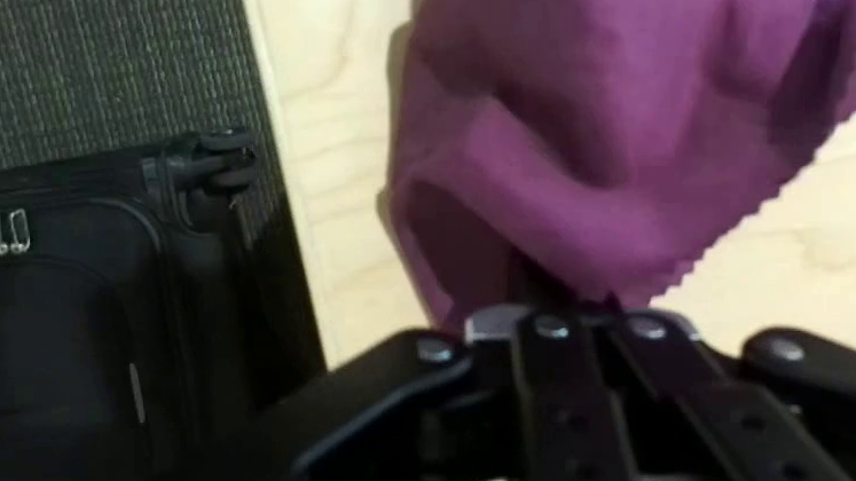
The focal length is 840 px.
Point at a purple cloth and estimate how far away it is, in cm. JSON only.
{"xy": [657, 36], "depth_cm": 14.0}
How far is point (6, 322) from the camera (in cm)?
67.4
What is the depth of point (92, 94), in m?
0.88
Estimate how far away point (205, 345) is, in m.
0.73
